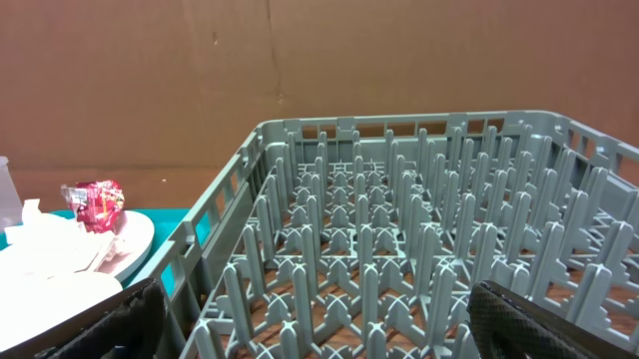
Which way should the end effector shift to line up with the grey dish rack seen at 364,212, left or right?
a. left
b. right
b.
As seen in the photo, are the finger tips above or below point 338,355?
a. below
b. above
b.
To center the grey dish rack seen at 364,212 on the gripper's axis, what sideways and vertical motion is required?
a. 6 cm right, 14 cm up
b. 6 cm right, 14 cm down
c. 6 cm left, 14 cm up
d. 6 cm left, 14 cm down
b.
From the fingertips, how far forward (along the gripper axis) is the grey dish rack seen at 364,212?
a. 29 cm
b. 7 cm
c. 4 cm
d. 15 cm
a.
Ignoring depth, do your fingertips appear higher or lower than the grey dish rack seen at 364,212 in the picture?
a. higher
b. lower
b.
